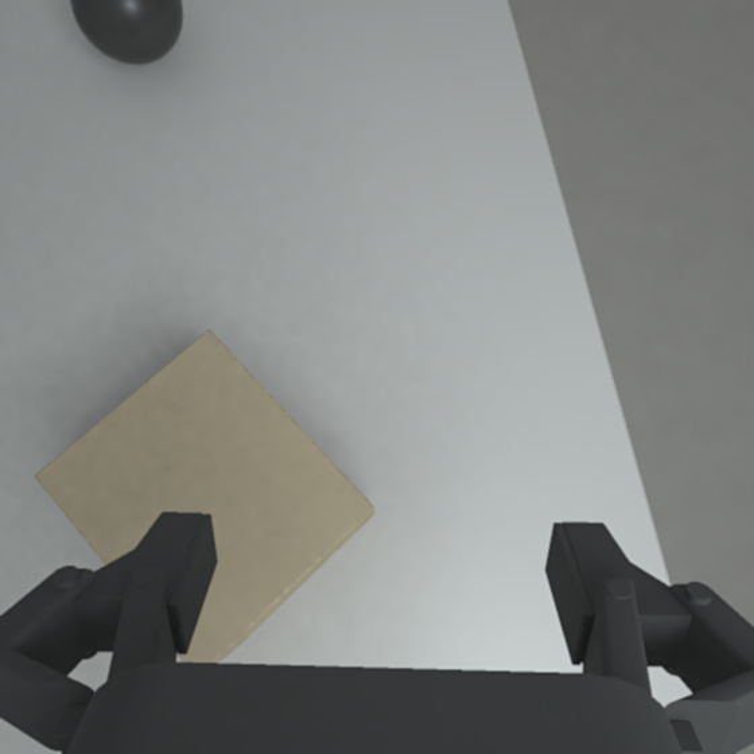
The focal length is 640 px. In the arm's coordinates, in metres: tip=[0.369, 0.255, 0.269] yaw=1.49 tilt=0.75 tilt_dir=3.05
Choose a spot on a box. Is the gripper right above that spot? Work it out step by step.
Box: at (216, 469)
Where the gripper would land, going straight down: (376, 544)
Offset right in the image ≈ -0.074 m
Offset up in the image ≈ 0.031 m
Image right, in the arm's axes = (cos(yaw), sin(yaw)) = (cos(1.49), sin(1.49)) = (0.081, 0.997)
Image up, in the arm's axes = (-sin(yaw), cos(yaw)) = (-0.997, 0.081)
Move = offset right * image right + offset up * image up = -0.074 * (0.081, 0.997) + 0.031 * (-0.997, 0.081) = (-0.037, -0.071) m
New position = tip + move = (0.369, 0.255) + (-0.037, -0.071) = (0.332, 0.184) m
Length of the move = sqrt((-0.037)^2 + (-0.071)^2) = 0.080 m
Lined up (within 0.02 m)? 0.080 >= 0.02, so no
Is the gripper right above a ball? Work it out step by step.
Ball: at (129, 27)
Where the gripper would land, going straight down: (376, 544)
Offset right in the image ≈ -0.156 m
Offset up in the image ≈ 0.294 m
Image right, in the arm's axes = (cos(yaw), sin(yaw)) = (cos(1.49), sin(1.49)) = (0.081, 0.997)
Image up, in the arm's axes = (-sin(yaw), cos(yaw)) = (-0.997, 0.081)
Move = offset right * image right + offset up * image up = -0.156 * (0.081, 0.997) + 0.294 * (-0.997, 0.081) = (-0.306, -0.132) m
New position = tip + move = (0.369, 0.255) + (-0.306, -0.132) = (0.063, 0.123) m
Length of the move = sqrt((-0.306)^2 + (-0.132)^2) = 0.333 m
Lined up (within 0.02 m)? 0.333 >= 0.02, so no
